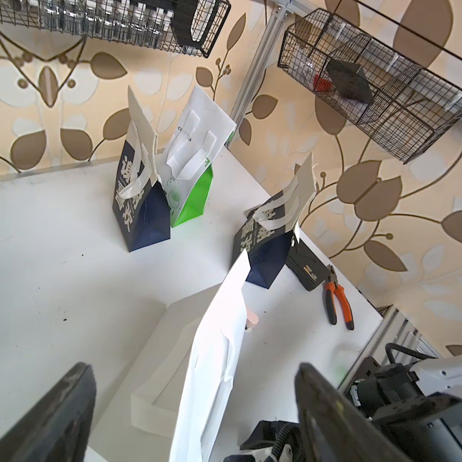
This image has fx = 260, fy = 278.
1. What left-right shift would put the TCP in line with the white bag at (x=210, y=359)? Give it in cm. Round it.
right 2 centimetres
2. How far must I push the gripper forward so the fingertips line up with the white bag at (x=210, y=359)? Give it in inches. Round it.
5 inches
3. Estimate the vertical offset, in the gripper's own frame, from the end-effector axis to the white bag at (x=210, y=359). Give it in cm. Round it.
down 16 centimetres
